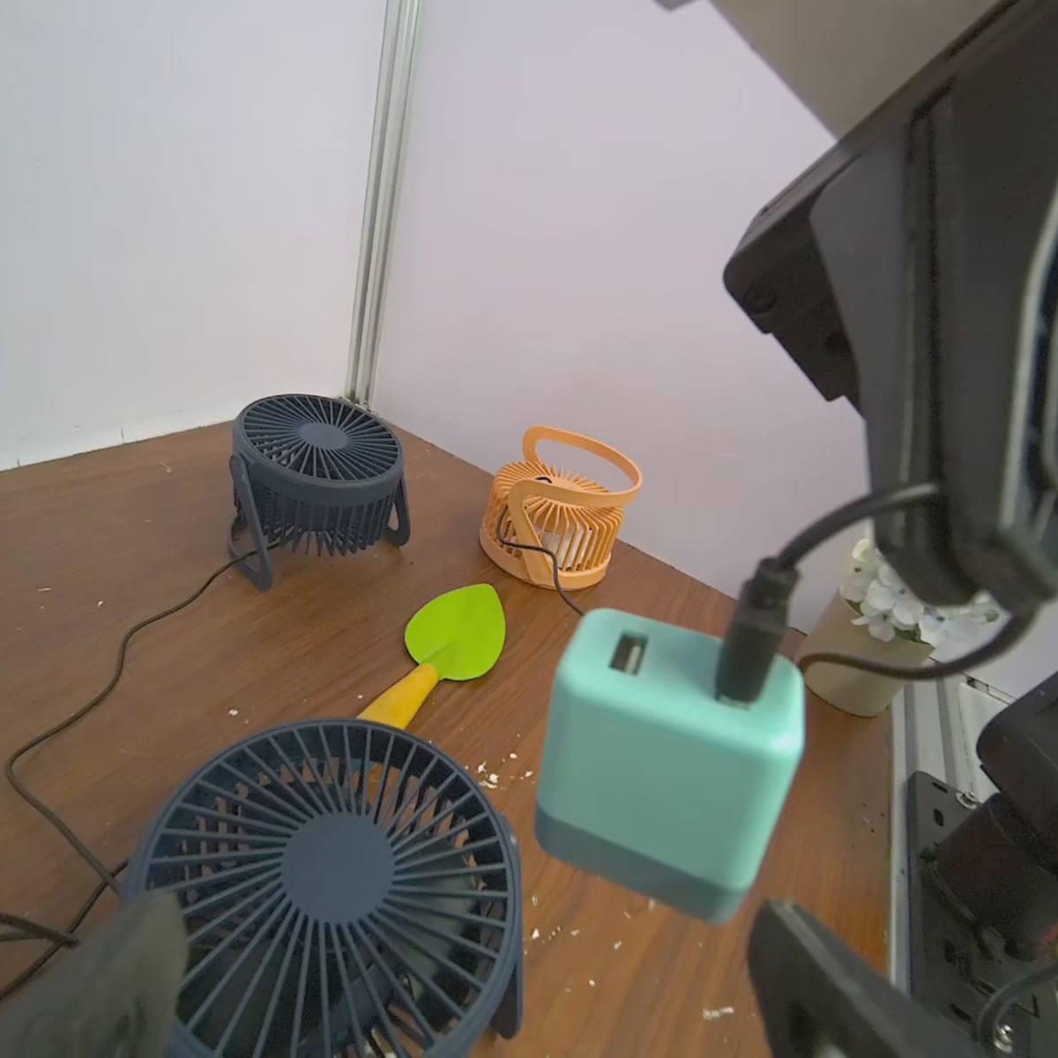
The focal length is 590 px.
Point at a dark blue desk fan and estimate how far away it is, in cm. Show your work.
Location: (338, 870)
Edges: (125, 889), (521, 889)
Span in pixels = 521 - 125 = 396 px
Real span: about 12.3 cm
Depth = focal length * real span / span in pixels = 590 * 12.3 / 396 = 18.3 cm
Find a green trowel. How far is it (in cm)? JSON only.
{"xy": [457, 632], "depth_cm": 44.8}
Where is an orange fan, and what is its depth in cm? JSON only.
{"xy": [562, 517], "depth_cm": 51.2}
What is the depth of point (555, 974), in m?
0.28
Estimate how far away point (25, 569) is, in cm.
41.4
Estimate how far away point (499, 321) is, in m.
0.70
